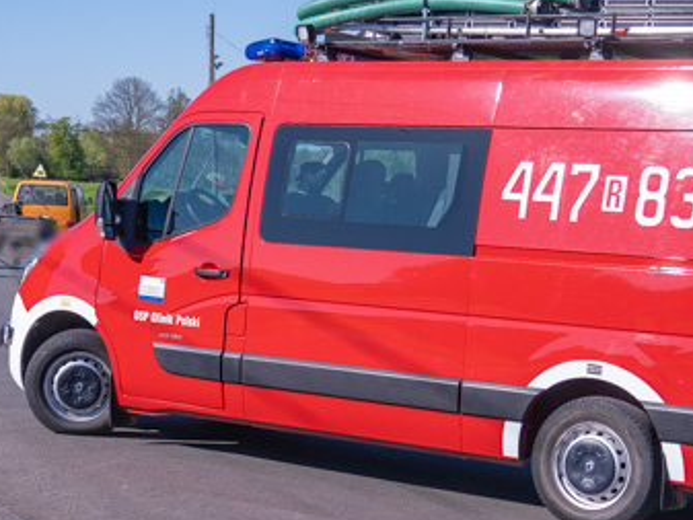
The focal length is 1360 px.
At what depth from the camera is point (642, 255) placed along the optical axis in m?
7.32

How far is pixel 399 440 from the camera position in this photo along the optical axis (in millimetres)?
8186

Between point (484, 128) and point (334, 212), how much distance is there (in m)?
1.11

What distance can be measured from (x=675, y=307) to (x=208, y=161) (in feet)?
11.1

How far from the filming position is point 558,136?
7.73 metres

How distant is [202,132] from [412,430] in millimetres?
2547

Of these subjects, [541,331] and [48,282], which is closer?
[541,331]

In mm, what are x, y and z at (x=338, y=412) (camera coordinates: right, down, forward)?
(-53, 943, 8407)

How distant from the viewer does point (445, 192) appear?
26.5ft

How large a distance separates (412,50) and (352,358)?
206cm

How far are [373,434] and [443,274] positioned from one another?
43.2 inches

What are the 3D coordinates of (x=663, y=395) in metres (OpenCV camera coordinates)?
(1.66, 0.72, 7.23)

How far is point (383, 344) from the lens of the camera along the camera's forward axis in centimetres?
820

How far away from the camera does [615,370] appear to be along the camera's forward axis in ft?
24.1

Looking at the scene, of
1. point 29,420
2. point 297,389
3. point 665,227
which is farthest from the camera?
point 29,420

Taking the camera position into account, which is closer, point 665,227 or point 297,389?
point 665,227

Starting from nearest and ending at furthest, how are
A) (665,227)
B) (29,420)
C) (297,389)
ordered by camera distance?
(665,227), (297,389), (29,420)

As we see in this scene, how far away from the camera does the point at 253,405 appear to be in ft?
28.8

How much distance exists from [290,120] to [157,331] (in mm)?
1703

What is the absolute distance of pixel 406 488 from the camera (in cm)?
859

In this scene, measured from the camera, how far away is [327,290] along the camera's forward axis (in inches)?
332

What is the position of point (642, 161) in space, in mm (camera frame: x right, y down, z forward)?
(1565, -518, 7385)

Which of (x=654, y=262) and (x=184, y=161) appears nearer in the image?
(x=654, y=262)
